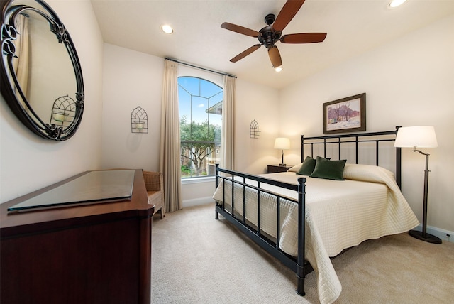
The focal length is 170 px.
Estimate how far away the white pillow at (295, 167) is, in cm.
320.1
